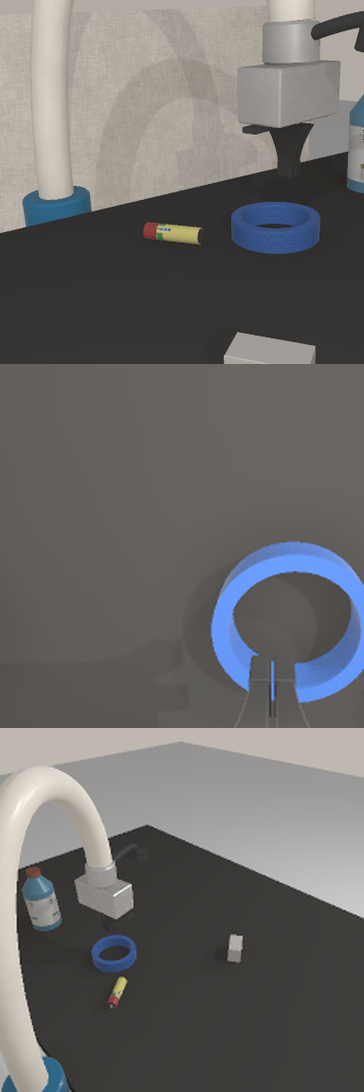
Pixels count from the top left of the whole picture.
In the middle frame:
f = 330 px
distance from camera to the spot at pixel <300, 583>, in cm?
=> 19.6 cm
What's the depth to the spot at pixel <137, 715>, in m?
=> 0.256 m
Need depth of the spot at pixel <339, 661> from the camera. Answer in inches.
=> 7.4 in
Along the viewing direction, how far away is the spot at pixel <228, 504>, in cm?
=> 19.3 cm
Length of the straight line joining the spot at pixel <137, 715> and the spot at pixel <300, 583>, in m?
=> 0.150 m
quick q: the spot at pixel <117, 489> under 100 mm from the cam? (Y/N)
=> N
